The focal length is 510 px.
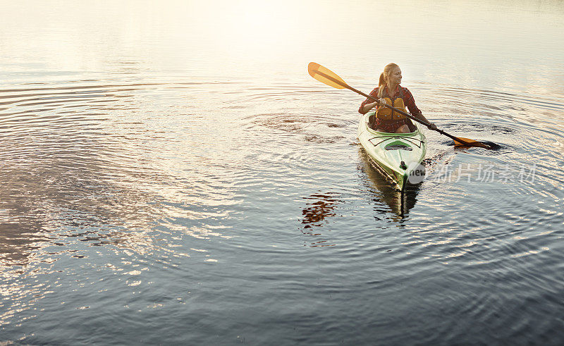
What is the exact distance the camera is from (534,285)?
516cm

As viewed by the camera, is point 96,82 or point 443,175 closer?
point 443,175

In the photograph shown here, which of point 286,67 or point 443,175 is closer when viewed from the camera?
point 443,175

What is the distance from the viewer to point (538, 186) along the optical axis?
796cm

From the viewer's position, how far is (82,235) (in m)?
5.93

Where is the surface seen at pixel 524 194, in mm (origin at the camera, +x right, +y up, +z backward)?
(3604, -324, -7613)

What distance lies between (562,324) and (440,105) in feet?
33.8

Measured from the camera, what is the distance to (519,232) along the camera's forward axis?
6367 millimetres

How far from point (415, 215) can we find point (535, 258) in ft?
5.27

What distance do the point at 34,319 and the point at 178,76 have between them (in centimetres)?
1414

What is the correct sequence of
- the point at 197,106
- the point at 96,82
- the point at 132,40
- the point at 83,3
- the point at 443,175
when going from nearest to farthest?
the point at 443,175, the point at 197,106, the point at 96,82, the point at 132,40, the point at 83,3

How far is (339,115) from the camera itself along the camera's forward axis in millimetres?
12938

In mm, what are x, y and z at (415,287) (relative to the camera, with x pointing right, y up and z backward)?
(1318, -1134, -5062)

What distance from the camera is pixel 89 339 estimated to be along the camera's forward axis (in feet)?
13.5

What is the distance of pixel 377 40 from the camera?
30.6 meters

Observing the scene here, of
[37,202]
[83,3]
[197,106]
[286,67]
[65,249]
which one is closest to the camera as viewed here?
[65,249]

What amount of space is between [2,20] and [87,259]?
3577cm

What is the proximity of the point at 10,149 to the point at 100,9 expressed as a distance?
145ft

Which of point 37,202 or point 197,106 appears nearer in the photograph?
point 37,202

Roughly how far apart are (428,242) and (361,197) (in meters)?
1.58

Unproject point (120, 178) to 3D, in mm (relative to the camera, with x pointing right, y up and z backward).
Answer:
(-2449, -86, -7801)

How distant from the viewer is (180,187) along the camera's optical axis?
24.7ft

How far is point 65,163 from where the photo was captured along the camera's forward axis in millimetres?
8406
